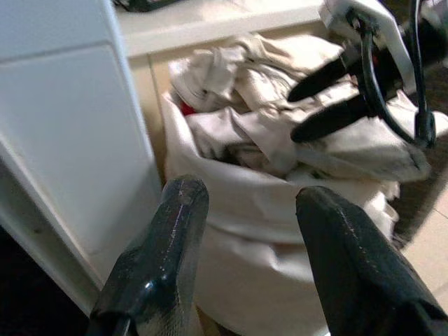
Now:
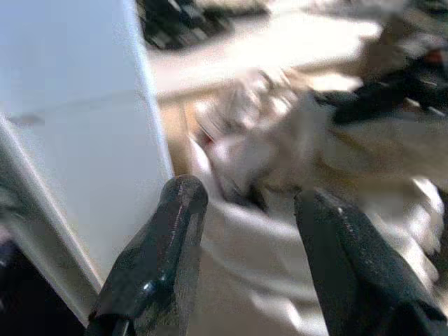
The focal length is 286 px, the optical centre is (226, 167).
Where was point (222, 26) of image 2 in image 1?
out of view
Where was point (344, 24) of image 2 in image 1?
out of view
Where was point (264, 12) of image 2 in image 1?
out of view
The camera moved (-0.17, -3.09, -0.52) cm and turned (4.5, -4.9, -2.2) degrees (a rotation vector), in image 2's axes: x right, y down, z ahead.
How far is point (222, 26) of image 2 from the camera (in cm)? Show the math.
In image 1: out of view, so can't triangulate
Depth by eye ~ 85.1 cm
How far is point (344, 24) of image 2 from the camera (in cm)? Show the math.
In image 1: out of view, so can't triangulate
Depth by eye ~ 86.4 cm
